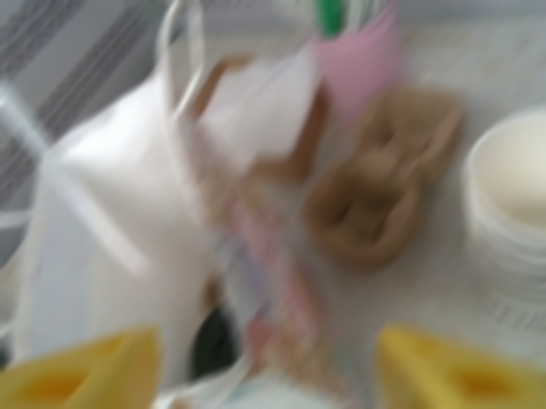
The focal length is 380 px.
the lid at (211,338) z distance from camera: 11.5 inches.
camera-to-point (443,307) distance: 14.4 inches.
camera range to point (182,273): 15.2 inches.
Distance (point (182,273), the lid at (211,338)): 4.4 inches.
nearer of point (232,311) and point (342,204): Point (232,311).
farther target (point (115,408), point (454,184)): Point (454,184).
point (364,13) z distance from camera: 14.8 inches.
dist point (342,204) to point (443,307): 5.6 inches.
